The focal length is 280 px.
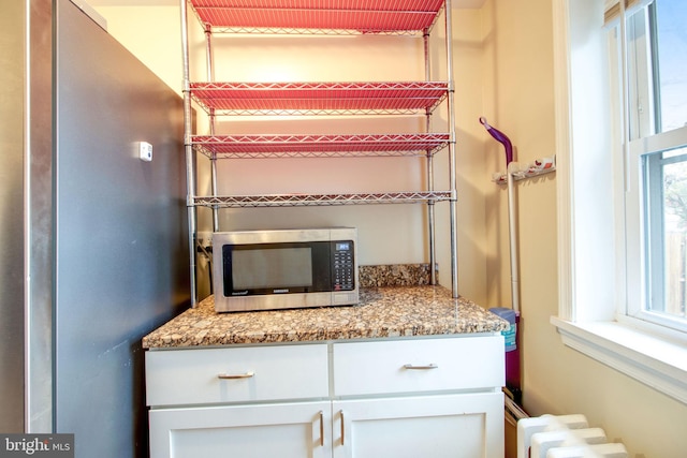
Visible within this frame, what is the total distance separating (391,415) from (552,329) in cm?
67

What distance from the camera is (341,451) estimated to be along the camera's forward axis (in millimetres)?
895

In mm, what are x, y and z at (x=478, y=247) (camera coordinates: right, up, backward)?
(711, -96, -1500)

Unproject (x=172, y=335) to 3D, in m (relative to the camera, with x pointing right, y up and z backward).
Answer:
(-0.52, -0.33, -0.87)

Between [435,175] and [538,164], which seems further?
[435,175]

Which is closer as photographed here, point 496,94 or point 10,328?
point 10,328

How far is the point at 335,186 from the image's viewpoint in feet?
4.78

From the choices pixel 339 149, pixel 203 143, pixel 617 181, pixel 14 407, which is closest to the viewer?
pixel 14 407

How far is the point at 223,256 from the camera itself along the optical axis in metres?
1.05

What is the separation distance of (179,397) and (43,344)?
380mm

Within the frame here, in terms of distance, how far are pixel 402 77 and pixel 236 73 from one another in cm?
84

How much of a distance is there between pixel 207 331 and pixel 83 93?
2.40 feet

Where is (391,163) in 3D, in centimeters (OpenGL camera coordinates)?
(25, 34, -147)

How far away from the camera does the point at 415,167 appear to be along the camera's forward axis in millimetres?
1480

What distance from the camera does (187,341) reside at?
854 mm

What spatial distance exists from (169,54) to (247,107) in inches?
20.4

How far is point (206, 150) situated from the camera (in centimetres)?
133

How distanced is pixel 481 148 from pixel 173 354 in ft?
5.27

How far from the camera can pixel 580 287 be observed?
928mm

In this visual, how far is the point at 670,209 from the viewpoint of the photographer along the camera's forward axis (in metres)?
0.78

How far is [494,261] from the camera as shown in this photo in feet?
4.72

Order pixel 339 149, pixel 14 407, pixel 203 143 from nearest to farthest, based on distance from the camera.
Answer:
pixel 14 407 → pixel 203 143 → pixel 339 149
